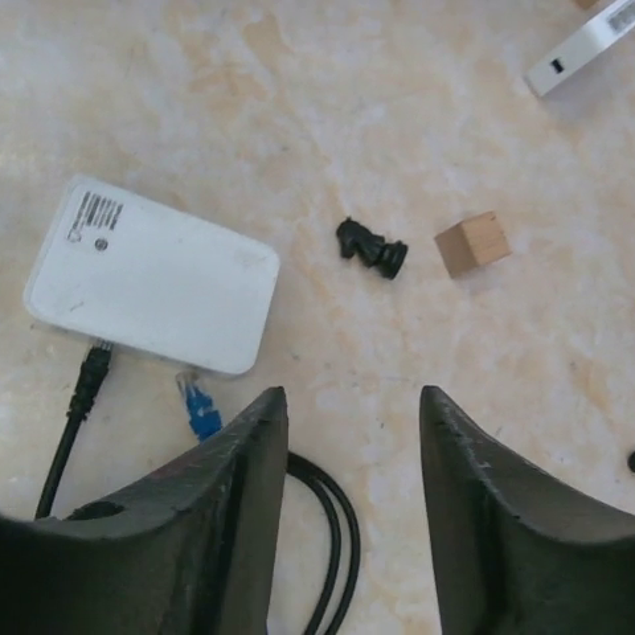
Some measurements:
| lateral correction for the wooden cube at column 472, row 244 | 7cm right |
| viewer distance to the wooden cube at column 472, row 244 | 35cm |
